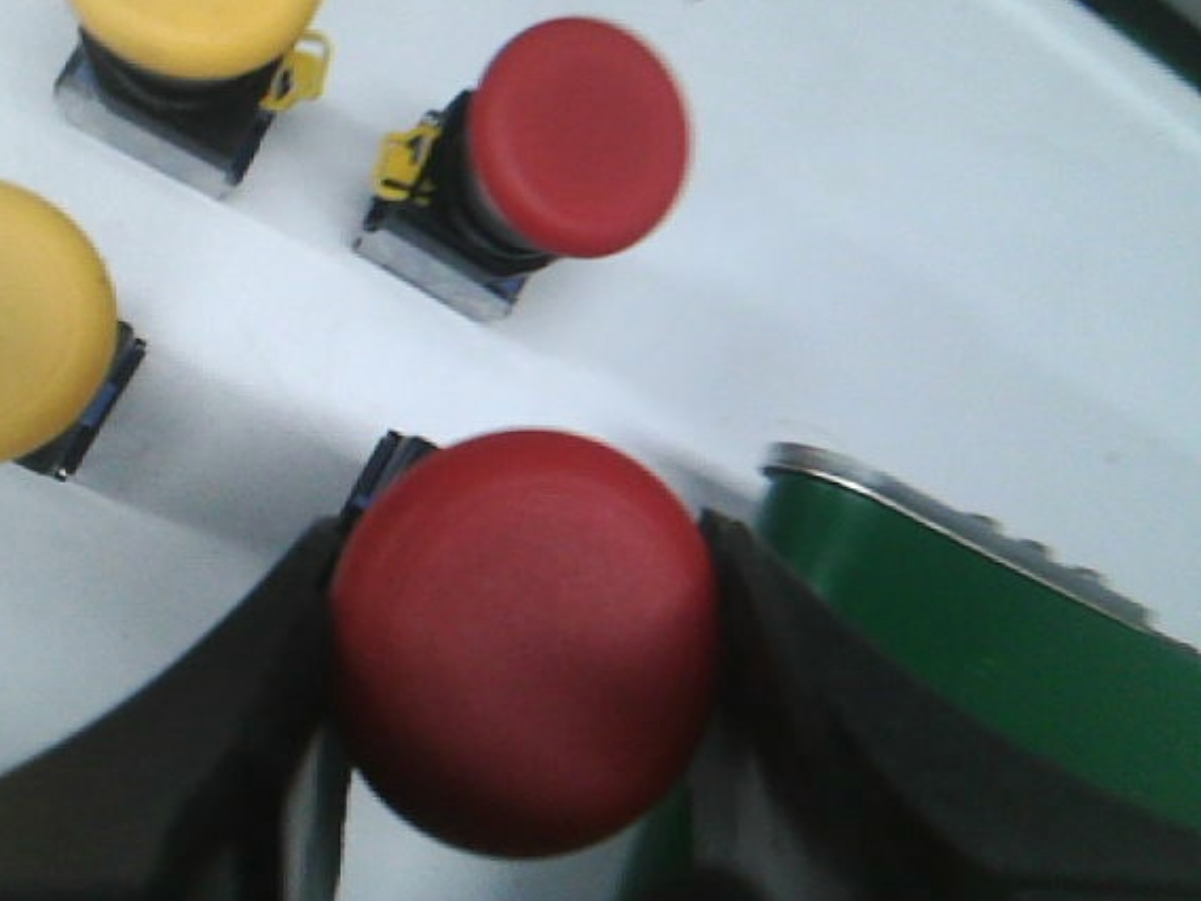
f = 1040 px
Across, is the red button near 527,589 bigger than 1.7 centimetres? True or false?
True

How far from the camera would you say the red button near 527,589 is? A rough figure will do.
~0.10 metres

